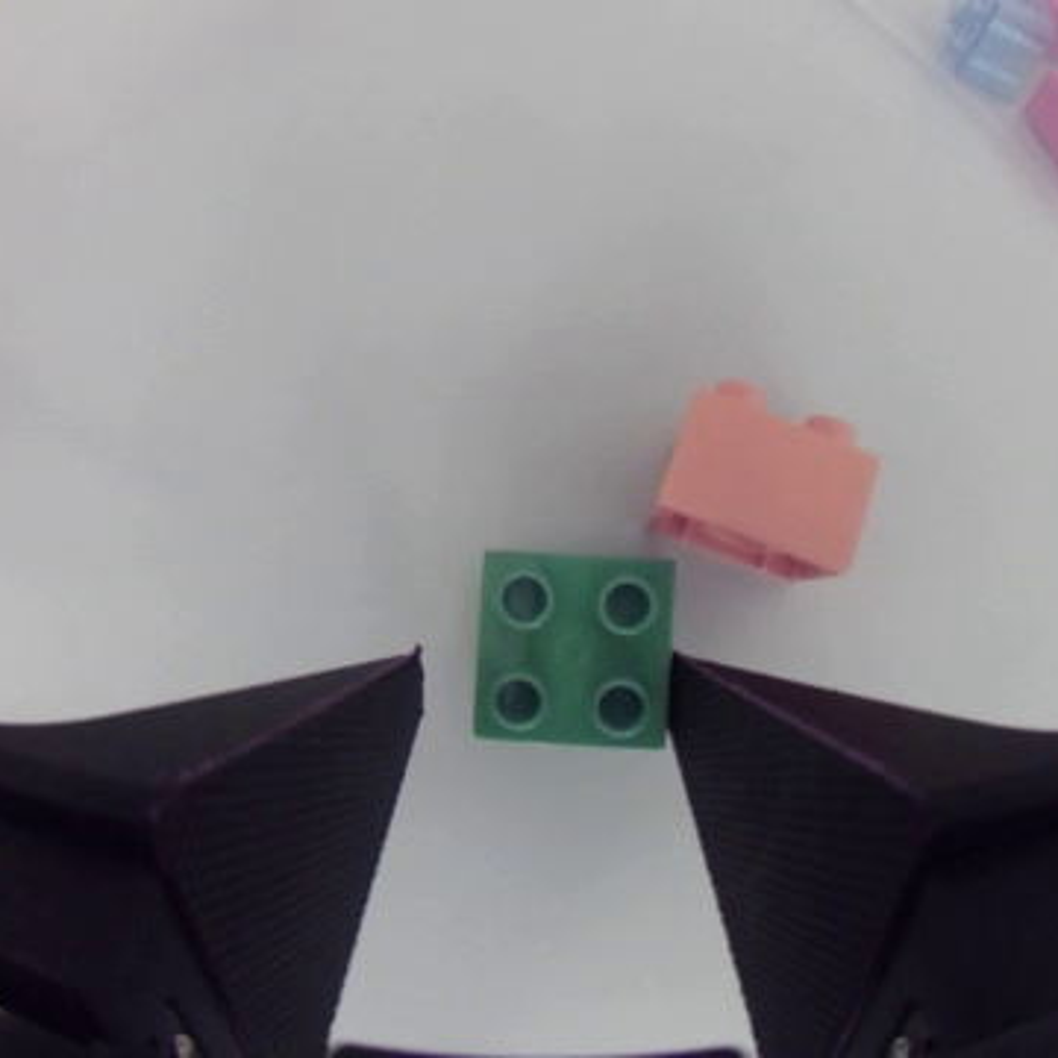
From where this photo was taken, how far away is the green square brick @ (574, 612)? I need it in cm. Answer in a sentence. Relative to the camera, the green square brick @ (574, 612) sits at a depth of 10 centimetres.
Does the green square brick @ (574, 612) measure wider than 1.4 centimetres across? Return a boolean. true
